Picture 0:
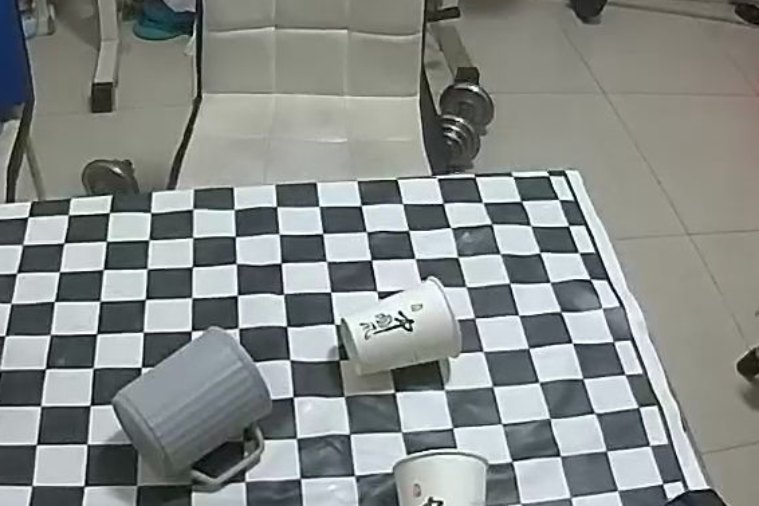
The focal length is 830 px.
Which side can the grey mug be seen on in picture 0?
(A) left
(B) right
A
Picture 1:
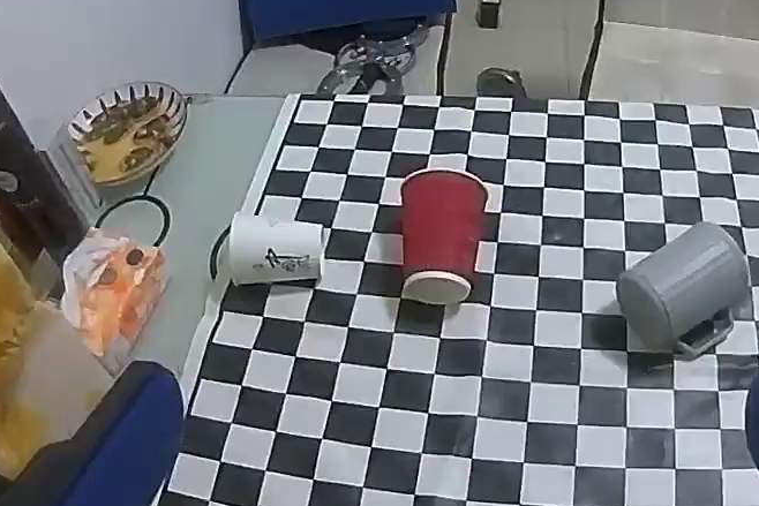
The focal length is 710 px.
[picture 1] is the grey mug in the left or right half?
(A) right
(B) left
A
